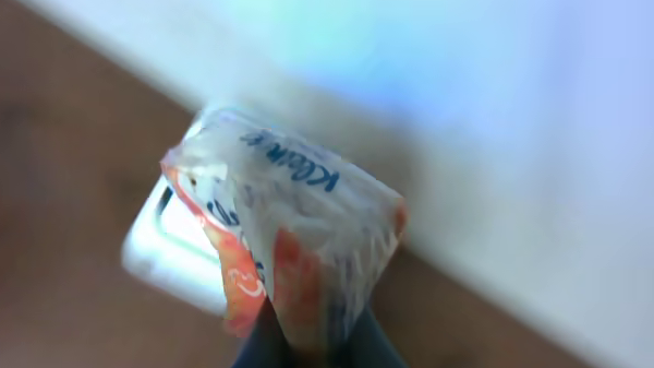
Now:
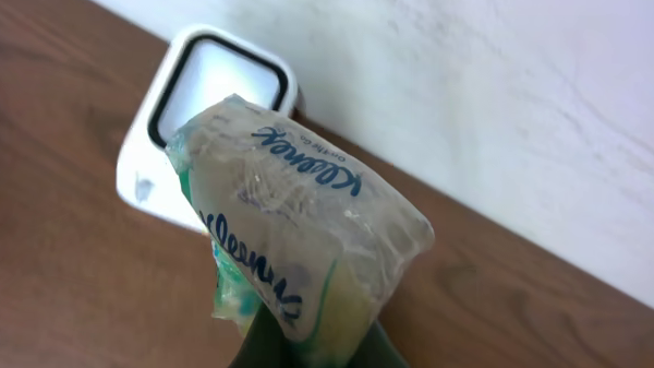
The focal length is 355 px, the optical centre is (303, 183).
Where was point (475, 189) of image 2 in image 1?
[489, 264]
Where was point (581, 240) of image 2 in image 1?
[606, 329]
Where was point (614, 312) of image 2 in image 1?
out of view
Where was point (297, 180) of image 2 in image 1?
moved
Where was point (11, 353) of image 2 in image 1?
out of view
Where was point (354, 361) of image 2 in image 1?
on the gripper
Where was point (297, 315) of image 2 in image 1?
on the gripper
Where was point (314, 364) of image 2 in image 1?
on the gripper
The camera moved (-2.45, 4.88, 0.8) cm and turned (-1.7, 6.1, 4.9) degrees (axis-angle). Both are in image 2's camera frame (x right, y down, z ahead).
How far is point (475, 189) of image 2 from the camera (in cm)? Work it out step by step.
Same point in image 1: (489, 264)
Lens distortion: small
With the camera's turn undone = (489, 264) rotated by (1.7, -6.1, -4.9) degrees = (448, 236)
Shift in y = 236 - 189 = 47 px
Pixels from centre = 236 - 183 = 53 px
Depth = (focal length · move down - pixels from centre · move ahead) / shift = (355 · 4.88 - 53 · 0.8) / 47 = (1732.4 - 42.4) / 47 = 1690 / 47 = 36.0 cm
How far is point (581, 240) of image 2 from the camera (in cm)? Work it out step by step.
Same point in image 1: (606, 329)
Lens distortion: small
With the camera's turn undone = (606, 329) rotated by (1.7, -6.1, -4.9) degrees = (553, 283)
Shift in y = 283 - 240 = 43 px
Pixels from centre = 283 - 183 = 100 px
Depth = (focal length · move down - pixels from centre · move ahead) / shift = (355 · 4.88 - 100 · 0.8) / 43 = (1732.4 - 80) / 43 = 1652.4 / 43 = 38.4 cm
